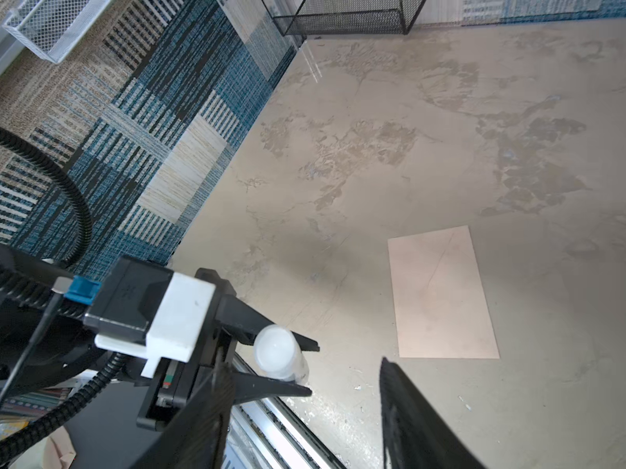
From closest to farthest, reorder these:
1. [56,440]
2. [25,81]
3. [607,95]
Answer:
[607,95] < [25,81] < [56,440]

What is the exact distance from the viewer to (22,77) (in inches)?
16.53

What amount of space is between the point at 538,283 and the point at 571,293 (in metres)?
0.029

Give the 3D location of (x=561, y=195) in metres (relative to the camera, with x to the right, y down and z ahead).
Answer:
(0.319, -0.047, 0.346)

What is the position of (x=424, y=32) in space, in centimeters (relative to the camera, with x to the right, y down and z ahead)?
(23.2, -39.6, 55.2)

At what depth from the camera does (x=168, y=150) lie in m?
0.627

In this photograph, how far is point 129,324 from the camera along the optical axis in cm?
11.0

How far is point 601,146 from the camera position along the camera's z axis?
1.140 feet

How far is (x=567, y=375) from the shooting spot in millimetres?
287

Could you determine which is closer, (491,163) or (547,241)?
(547,241)

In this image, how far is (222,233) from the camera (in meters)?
0.596

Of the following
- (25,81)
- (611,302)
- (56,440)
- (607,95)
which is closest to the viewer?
(611,302)

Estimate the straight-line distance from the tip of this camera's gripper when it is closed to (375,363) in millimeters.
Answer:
311

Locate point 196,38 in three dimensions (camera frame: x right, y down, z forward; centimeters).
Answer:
(-26.6, -41.8, 58.8)

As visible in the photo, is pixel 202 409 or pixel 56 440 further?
pixel 56 440

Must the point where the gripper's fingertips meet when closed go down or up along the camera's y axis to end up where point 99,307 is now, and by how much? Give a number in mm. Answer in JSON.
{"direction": "up", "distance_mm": 21}

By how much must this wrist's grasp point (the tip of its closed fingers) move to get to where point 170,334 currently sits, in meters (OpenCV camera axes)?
(-0.059, -0.008, 0.020)

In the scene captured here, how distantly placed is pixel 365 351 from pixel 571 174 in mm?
348

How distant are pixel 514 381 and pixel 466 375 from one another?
0.047 metres

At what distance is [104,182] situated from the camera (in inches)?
21.77

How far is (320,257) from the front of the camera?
1.529ft

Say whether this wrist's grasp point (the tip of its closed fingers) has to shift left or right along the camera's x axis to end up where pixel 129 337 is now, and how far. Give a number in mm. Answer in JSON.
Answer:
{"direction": "left", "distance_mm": 75}

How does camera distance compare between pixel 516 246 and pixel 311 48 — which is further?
pixel 311 48

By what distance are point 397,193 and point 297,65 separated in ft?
1.587

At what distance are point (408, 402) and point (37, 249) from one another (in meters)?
0.718

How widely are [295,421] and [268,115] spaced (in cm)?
62.7

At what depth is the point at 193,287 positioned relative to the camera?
12.7 cm
